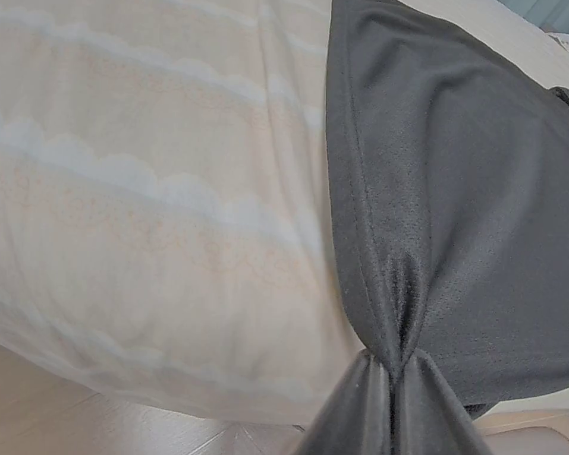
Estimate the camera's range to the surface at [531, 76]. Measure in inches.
15.3 inches.

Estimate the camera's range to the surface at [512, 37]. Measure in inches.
20.2 inches.

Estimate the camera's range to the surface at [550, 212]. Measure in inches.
7.1 inches.

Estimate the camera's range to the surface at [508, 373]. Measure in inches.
4.7 inches.

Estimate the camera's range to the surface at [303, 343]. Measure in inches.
5.1 inches.

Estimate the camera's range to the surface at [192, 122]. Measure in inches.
5.9 inches.

